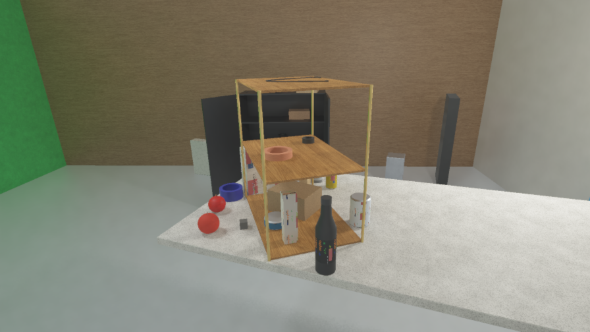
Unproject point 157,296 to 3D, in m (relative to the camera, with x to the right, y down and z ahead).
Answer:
(-0.862, 0.821, 1.942)

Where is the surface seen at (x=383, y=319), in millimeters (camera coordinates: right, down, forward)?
(498, 861, 1739)

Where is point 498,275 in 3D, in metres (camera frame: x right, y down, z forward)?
(0.571, 0.305, 0.867)

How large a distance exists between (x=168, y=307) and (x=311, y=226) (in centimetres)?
126.8

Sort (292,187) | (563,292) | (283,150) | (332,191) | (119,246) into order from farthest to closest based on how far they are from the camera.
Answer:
(119,246)
(332,191)
(292,187)
(283,150)
(563,292)

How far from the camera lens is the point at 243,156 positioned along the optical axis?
4.442ft

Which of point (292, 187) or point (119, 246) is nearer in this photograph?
point (292, 187)

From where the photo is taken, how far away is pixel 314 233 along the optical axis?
1079mm

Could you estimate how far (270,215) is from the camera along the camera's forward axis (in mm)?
1134

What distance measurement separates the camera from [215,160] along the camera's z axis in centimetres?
285.3

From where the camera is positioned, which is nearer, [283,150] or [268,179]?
[268,179]

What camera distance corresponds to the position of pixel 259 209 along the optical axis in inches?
49.66

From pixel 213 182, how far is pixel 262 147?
85.59 inches

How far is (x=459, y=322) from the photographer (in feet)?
5.598

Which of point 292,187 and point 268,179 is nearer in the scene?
point 268,179

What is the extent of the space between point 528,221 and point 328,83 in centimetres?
90.4

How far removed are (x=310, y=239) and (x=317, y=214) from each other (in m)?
0.178

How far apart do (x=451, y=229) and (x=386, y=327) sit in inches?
34.82

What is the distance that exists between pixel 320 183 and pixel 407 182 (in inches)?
16.70

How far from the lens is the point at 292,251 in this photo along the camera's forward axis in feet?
3.214

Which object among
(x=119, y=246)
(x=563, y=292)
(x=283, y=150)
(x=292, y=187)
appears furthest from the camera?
(x=119, y=246)

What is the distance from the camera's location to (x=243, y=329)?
5.553 feet

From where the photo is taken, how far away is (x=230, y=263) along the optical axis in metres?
2.237
